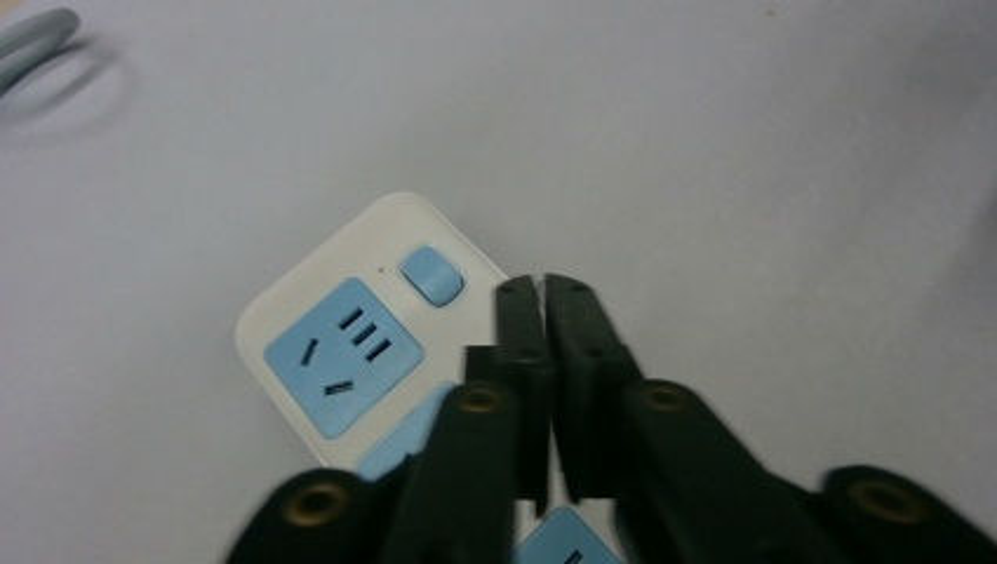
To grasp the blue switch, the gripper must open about 1.2 centimetres.
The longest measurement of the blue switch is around 1.9 centimetres.
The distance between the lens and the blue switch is 14.7 centimetres.
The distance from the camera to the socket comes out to 14.1 centimetres.
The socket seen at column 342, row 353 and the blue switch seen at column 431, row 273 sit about 3.3 centimetres from each other.
